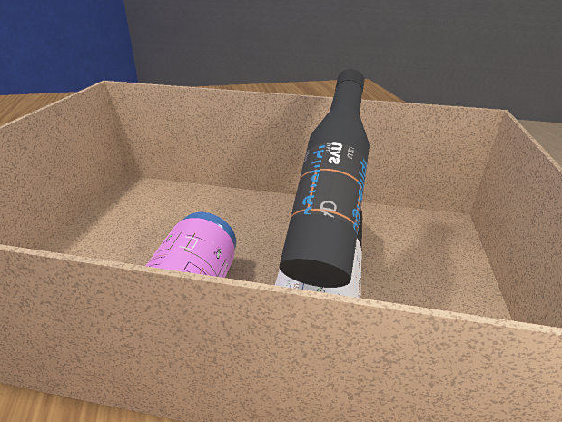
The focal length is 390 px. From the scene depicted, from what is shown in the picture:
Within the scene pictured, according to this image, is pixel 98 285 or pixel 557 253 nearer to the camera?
pixel 98 285

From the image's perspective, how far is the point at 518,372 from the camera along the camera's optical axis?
0.23m

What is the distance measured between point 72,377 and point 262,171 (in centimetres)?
40.2

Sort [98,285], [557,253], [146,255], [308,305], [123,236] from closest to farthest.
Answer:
[308,305] < [98,285] < [557,253] < [146,255] < [123,236]

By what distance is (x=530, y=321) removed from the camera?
15.42 inches

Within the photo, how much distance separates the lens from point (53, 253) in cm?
25.5

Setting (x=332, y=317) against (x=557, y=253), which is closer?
(x=332, y=317)

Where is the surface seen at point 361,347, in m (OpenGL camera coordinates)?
(0.050, -0.085, -0.241)

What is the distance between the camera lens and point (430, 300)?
0.45 metres

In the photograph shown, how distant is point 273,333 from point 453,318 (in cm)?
10.8

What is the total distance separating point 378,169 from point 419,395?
39.6cm

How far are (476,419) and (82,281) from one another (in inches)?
10.93

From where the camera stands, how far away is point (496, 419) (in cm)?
25.4

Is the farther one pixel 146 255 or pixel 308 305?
pixel 146 255

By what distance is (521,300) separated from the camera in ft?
1.36

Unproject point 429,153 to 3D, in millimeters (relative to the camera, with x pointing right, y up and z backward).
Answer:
(220, 85, -571)

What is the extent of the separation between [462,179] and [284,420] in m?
0.44

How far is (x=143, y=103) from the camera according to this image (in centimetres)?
61.5

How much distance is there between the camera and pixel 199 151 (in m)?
0.64

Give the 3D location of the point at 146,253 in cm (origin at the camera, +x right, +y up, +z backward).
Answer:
(-17.9, -5.7, -51.6)

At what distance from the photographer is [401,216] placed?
0.60 meters

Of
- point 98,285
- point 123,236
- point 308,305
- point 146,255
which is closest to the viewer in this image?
point 308,305

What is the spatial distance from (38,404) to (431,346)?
0.34m
